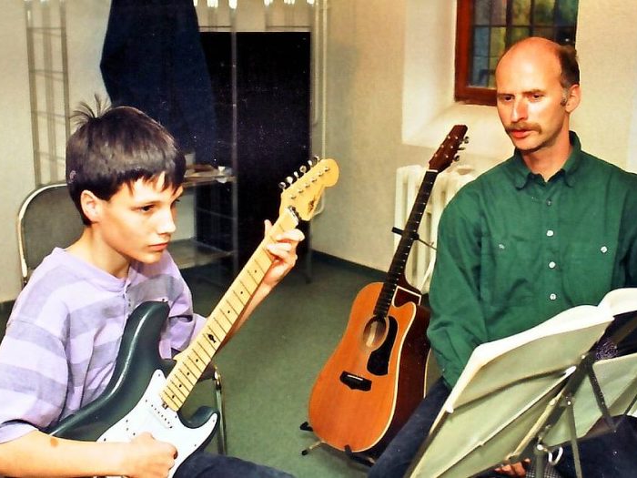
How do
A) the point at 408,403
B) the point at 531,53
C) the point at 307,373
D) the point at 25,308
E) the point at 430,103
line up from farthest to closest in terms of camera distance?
the point at 430,103
the point at 307,373
the point at 408,403
the point at 531,53
the point at 25,308

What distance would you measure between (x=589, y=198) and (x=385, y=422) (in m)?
0.84

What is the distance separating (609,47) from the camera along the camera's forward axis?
2984mm

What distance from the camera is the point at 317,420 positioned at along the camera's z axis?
2549mm

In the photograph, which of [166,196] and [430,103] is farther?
[430,103]

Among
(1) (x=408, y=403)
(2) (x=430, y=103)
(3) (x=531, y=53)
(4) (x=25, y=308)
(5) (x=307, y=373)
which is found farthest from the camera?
(2) (x=430, y=103)

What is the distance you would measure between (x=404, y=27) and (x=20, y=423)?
9.28 feet

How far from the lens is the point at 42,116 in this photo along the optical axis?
3.37m

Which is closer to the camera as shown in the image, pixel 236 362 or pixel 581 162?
pixel 581 162

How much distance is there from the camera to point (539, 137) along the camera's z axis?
6.28ft

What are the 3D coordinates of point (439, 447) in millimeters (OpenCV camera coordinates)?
(192, 329, 1377)

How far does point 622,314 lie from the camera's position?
1355mm

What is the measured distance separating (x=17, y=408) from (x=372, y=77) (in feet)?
9.49

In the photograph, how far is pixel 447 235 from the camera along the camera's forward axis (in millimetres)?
2022

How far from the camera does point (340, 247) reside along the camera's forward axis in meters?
4.20

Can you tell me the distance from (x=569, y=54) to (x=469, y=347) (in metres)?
0.69

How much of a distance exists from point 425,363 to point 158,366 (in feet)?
3.70

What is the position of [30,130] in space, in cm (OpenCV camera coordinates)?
(-112, -42, 336)

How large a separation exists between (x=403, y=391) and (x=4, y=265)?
1.81 meters

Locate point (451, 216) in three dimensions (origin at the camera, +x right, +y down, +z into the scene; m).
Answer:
(0.31, -0.05, 2.02)

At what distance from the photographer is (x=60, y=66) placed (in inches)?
132

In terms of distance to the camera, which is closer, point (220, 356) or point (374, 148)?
point (220, 356)

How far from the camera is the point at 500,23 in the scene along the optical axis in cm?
366
